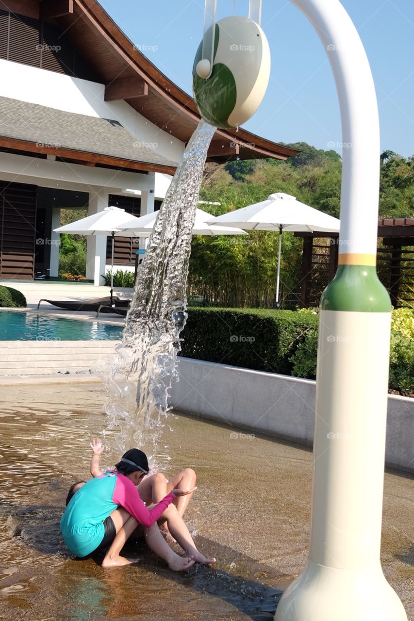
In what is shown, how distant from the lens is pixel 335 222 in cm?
1447

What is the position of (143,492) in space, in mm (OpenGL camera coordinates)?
(-434, -1253, -4645)

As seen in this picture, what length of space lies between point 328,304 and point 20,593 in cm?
231

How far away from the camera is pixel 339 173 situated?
56594mm

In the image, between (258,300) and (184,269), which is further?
(258,300)

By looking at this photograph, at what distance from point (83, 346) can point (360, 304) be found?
9830 millimetres

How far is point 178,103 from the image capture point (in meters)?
23.2

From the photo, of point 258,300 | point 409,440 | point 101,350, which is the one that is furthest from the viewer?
point 258,300

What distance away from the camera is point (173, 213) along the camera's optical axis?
543 cm

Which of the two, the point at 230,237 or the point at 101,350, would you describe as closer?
the point at 101,350

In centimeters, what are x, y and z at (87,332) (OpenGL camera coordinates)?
(-262, -48, -1481)

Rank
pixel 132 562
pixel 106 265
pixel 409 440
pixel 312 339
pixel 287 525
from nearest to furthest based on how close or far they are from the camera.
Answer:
1. pixel 132 562
2. pixel 287 525
3. pixel 409 440
4. pixel 312 339
5. pixel 106 265

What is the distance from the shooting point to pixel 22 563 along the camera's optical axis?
4160mm

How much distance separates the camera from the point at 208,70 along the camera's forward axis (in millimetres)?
3658

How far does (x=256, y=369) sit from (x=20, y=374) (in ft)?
14.6

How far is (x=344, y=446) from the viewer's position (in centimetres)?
327

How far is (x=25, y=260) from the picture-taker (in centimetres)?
2345

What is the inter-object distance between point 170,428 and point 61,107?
1789 centimetres

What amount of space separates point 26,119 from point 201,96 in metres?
18.4

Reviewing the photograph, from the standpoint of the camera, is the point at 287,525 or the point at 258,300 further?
the point at 258,300

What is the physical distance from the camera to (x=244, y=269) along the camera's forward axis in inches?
765

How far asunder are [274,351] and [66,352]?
4.89 m

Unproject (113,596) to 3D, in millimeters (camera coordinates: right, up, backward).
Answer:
(-524, -1598, -3779)
